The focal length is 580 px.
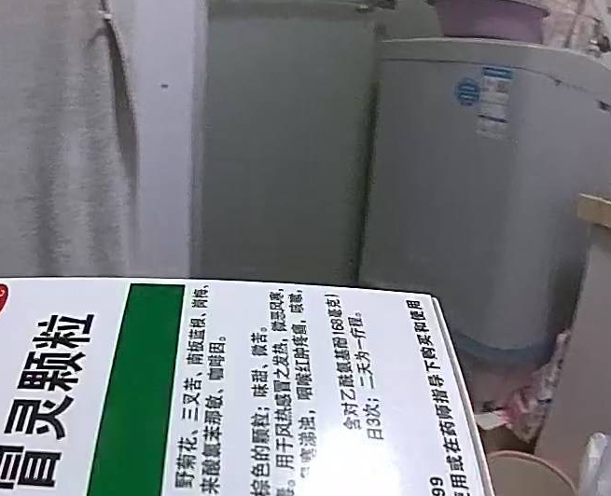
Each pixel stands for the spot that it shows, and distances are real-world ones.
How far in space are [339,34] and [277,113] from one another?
27.4cm

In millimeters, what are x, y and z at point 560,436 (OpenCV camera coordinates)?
(566, 360, 1115)

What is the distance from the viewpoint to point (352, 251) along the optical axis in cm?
150.6

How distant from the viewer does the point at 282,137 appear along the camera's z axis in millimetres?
1319

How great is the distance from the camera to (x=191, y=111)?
1167 mm

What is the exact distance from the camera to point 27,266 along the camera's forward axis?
961mm

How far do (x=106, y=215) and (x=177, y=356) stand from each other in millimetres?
1015

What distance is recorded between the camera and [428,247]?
1.28 m

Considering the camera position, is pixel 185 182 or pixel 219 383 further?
pixel 185 182

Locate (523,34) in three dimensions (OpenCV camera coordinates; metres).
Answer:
(0.534, -0.540, 1.258)

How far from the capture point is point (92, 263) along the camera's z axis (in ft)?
3.37

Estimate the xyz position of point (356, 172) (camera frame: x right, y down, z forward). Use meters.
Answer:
(0.133, -0.194, 1.460)

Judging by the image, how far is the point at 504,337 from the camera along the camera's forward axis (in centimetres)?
115.2

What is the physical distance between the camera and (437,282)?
125.8 cm

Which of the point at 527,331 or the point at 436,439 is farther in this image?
the point at 527,331

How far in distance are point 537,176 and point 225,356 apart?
1.13m

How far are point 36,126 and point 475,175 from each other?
0.84 meters

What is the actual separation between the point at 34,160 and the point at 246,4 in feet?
1.92

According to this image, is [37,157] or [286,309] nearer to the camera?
[286,309]

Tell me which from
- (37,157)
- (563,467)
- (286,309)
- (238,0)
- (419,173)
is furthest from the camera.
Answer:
(419,173)

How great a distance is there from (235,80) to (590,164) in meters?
0.79

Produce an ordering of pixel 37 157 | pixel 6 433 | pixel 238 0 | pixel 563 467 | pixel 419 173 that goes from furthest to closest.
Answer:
pixel 419 173 > pixel 238 0 > pixel 563 467 > pixel 37 157 > pixel 6 433

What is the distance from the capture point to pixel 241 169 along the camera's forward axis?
4.185 feet
